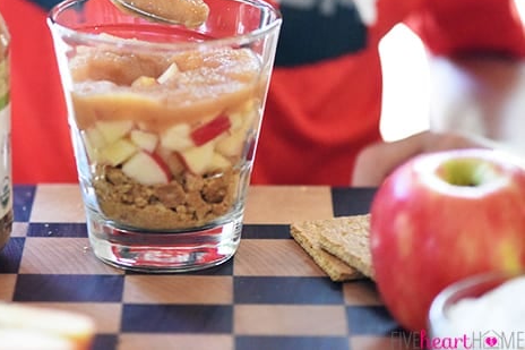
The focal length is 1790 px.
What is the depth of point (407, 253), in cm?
65.2
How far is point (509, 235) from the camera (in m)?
0.64
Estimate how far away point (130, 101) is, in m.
0.68
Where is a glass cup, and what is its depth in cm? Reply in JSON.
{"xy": [165, 126], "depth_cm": 68.1}
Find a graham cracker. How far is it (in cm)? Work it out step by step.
Location: (319, 254)
Edges: (297, 223), (349, 280)
Size in pixels = sqrt((349 - 297)^2 + (280 - 223)^2) = 77 px
Physical size: about 3.1 cm
Depth = focal length * physical size / size in pixels = 1790 * 3.1 / 77 = 72.1 cm
